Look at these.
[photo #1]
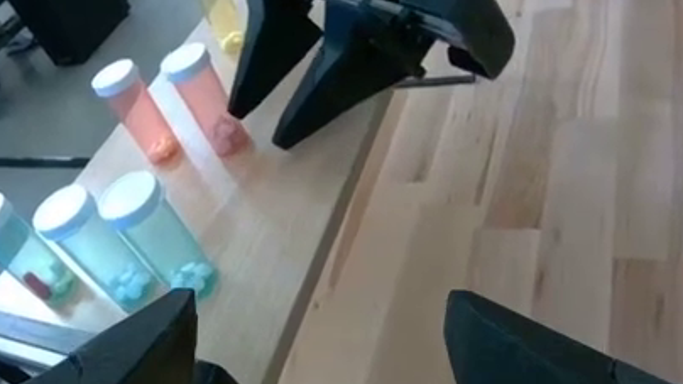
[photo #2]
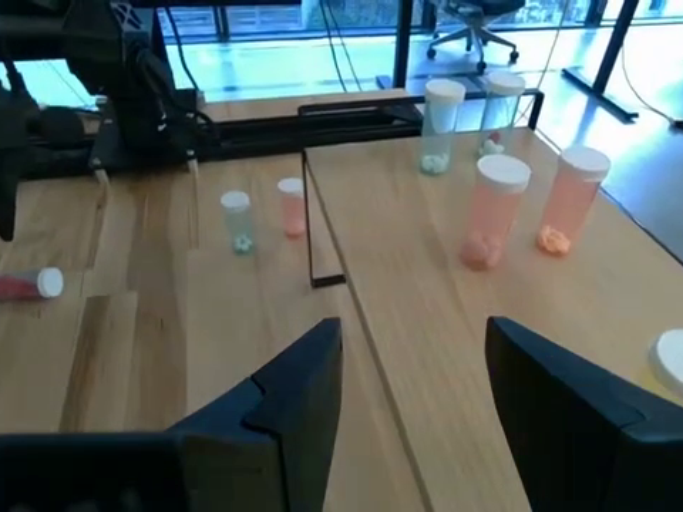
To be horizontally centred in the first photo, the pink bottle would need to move right.
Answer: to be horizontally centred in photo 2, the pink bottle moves left.
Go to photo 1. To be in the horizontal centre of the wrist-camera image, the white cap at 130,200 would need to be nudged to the right.
